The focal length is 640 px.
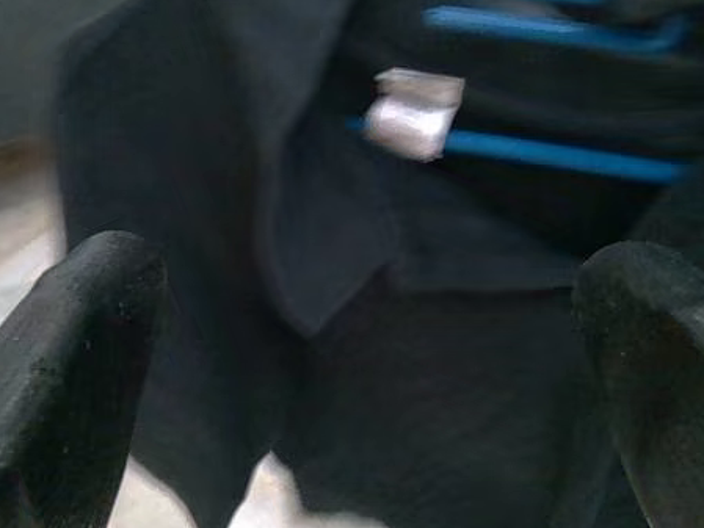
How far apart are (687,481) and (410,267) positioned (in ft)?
0.60

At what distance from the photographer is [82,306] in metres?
0.07

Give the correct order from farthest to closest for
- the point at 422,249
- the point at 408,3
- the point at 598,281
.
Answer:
the point at 422,249
the point at 408,3
the point at 598,281

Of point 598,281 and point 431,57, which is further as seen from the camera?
point 431,57

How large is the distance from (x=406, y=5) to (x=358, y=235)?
87mm

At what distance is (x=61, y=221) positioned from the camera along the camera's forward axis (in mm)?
223

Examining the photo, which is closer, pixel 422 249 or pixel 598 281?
pixel 598 281

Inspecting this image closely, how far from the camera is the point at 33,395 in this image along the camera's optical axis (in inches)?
2.41

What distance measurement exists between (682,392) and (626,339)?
0.01 m

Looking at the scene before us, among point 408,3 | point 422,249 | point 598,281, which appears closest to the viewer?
point 598,281

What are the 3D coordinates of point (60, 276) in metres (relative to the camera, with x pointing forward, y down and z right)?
(0.080, 0.002, -0.037)

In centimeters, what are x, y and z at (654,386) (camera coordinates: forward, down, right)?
(8.1, 1.5, 3.8)

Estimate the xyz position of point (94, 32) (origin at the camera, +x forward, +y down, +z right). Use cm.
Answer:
(20.9, -7.9, -8.7)

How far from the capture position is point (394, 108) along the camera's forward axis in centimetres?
23.8

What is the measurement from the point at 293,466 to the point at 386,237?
180mm

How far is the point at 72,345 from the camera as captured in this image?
2.67 inches

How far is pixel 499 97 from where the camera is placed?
0.748 ft

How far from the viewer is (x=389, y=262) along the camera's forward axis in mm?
256

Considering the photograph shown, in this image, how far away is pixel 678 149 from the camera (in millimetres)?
218

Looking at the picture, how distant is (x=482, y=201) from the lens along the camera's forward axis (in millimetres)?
252

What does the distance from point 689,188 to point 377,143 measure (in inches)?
4.34

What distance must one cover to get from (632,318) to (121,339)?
0.07 metres

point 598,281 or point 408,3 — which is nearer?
point 598,281
